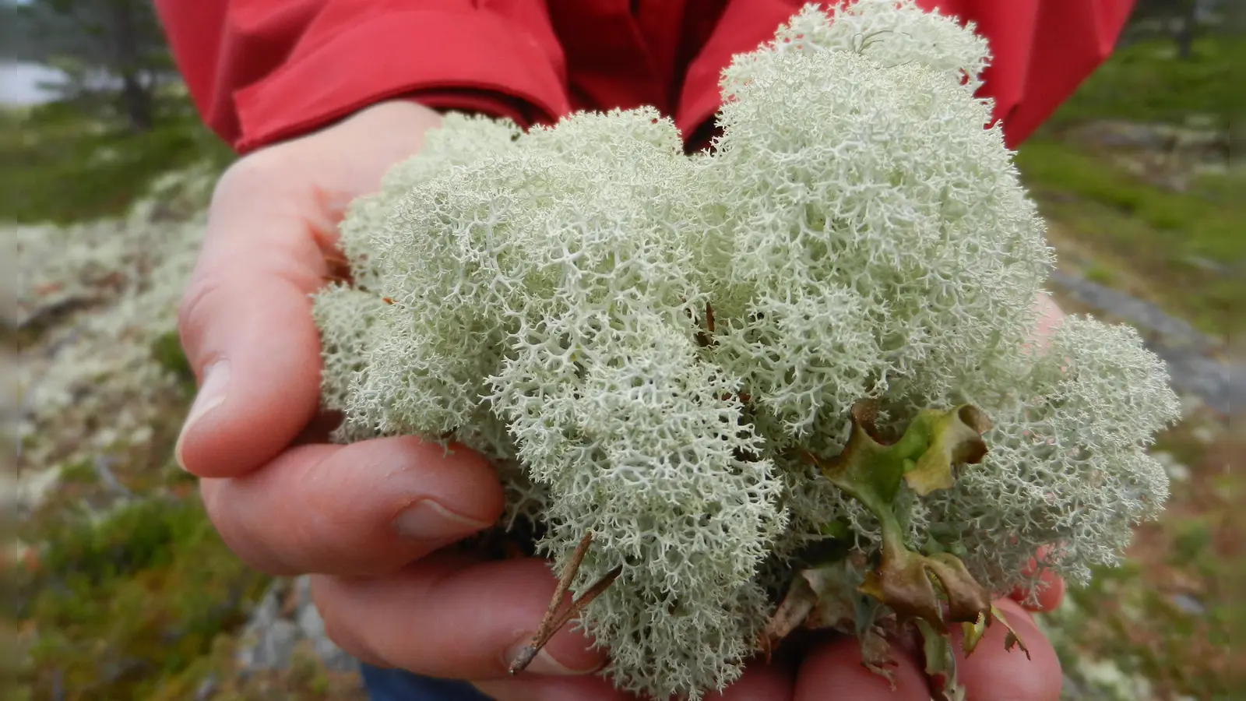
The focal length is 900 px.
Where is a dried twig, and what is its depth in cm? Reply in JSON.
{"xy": [556, 600], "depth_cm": 19.5}
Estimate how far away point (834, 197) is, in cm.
19.6
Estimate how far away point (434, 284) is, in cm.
20.3
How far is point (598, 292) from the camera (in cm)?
19.7
